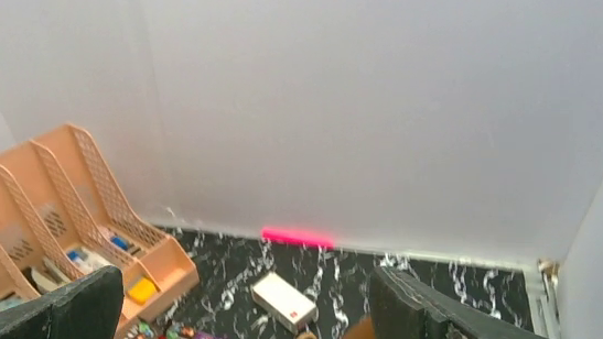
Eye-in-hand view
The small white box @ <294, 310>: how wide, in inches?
about 2.4 inches
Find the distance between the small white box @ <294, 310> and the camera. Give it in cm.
about 74.9 centimeters
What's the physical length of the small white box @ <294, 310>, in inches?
about 4.7 inches
